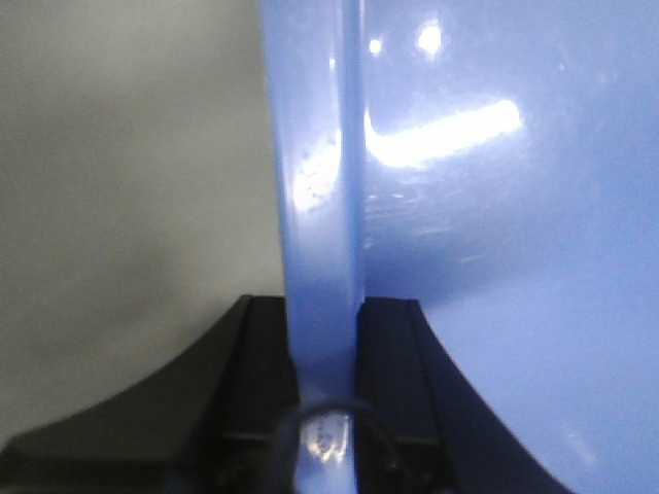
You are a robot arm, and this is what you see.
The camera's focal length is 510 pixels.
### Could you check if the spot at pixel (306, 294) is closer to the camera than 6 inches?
yes

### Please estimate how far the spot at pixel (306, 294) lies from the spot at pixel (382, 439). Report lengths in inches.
~1.1 inches

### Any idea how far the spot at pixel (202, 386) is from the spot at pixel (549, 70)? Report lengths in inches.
~4.0 inches

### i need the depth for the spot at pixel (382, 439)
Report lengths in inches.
~2.9 inches

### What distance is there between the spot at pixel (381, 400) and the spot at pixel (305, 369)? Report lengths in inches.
~0.8 inches

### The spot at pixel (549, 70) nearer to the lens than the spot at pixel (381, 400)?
no

